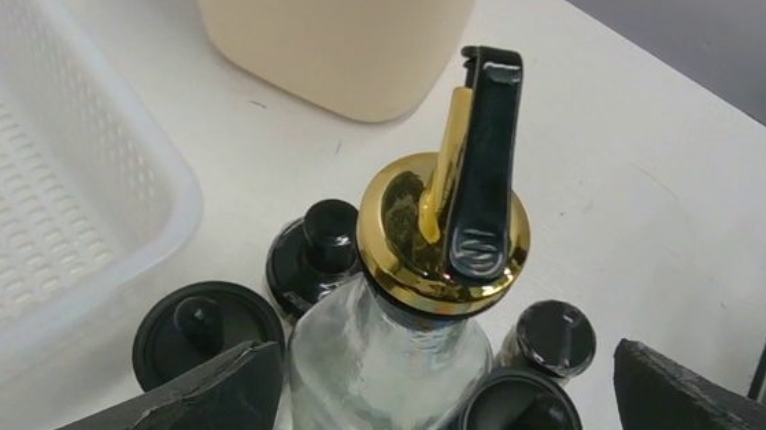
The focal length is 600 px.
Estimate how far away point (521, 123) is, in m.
0.49
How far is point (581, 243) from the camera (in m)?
0.45
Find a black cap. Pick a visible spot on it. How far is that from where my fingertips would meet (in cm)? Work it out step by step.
Where the fingertips would meet: at (444, 357), depth ≈ 14.9 cm
Black cap: at (214, 317), depth ≈ 25.2 cm
Forward = object depth − fingertip depth = 25.2 − 14.9 = 10.3 cm
Right of the fingertips ≈ -9.9 cm
Down from the fingertips ≈ -0.4 cm
Total distance = √(forward² + right² + down²) = √(10.3² + (-9.9)² + (-0.4)²) = 14.3 cm
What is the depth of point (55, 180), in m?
0.38
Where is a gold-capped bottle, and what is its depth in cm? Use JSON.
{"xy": [388, 344], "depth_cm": 14.9}
